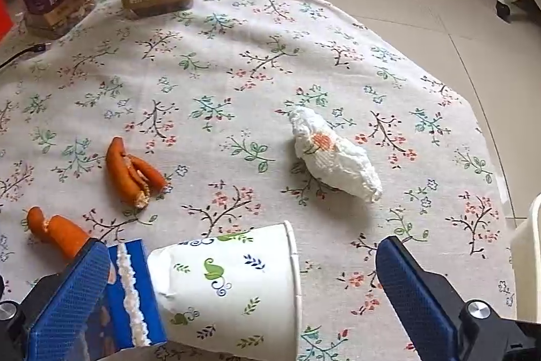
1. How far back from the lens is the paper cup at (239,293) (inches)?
5.9 inches or so.
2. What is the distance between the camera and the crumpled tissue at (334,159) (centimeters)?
Roughly 22.3 centimeters from the viewpoint.
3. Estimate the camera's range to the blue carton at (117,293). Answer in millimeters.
Depth: 140 millimeters.
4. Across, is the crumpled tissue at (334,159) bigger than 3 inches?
no
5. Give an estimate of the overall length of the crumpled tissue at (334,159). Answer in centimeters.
Roughly 8.0 centimeters.
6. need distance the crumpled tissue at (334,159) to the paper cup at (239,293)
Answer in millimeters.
Somewhere around 115 millimeters.
